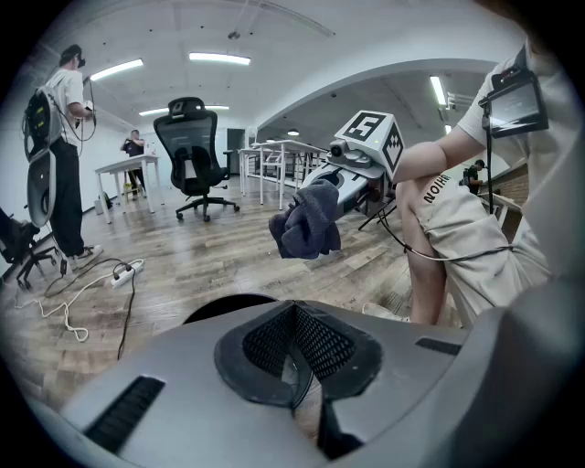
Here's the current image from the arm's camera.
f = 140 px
real distance pixel <371, 121> to pixel <393, 136> (m):
0.04
real distance pixel <249, 235> to pixel <258, 131> (m):
4.09
real distance pixel <185, 204> to pixel <350, 222> (m):
2.26
depth at pixel <350, 222> (m):
1.35
